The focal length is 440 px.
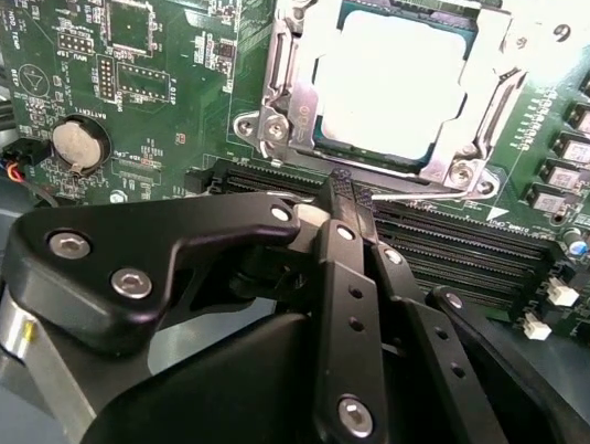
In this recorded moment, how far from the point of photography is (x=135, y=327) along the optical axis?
69mm

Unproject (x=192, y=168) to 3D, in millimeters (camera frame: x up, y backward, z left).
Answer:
(22, -181, 42)

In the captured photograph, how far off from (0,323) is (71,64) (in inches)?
4.82

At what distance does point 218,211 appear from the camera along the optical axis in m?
0.101

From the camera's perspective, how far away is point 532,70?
140 mm

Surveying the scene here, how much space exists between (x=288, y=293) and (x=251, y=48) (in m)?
0.088

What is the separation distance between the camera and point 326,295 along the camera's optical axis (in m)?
0.087

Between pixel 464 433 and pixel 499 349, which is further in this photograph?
pixel 499 349

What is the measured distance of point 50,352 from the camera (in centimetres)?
6.9

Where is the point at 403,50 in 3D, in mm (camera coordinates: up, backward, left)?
(54, -138, -34)

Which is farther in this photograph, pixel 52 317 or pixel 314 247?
pixel 314 247

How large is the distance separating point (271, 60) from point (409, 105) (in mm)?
49

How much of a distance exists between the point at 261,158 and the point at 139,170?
0.054 m

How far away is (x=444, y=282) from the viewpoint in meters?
0.188

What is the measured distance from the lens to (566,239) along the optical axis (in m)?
0.166

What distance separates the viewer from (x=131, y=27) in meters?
0.155

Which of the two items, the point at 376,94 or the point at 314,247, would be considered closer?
the point at 314,247

